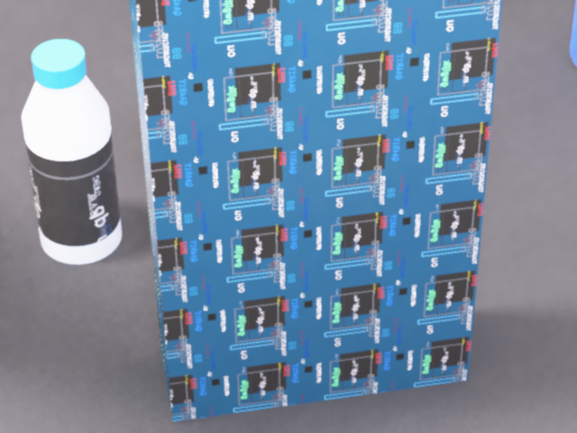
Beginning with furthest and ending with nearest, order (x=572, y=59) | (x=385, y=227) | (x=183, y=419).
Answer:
1. (x=572, y=59)
2. (x=183, y=419)
3. (x=385, y=227)

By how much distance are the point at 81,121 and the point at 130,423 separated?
0.578 feet

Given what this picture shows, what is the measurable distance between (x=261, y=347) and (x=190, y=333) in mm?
42

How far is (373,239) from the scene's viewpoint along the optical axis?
0.90 m

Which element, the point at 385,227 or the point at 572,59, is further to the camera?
the point at 572,59

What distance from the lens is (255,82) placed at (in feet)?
2.67

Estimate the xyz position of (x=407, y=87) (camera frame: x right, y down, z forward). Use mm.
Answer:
(57, -62, 833)

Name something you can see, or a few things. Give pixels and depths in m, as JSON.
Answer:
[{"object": "bottle", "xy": [70, 157], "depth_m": 1.004}]

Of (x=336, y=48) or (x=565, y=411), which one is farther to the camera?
(x=565, y=411)

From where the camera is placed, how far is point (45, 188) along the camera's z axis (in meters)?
1.03

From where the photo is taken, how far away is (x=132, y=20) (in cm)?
82.6

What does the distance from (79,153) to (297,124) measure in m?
0.21

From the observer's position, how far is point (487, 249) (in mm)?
1069

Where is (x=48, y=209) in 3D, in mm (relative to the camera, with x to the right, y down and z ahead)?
(-145, -4, 1038)

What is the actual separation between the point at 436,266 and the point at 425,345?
61 millimetres

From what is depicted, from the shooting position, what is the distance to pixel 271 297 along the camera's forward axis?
91.5 cm

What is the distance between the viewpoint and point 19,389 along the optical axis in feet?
3.25

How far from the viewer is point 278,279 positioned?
2.974 ft
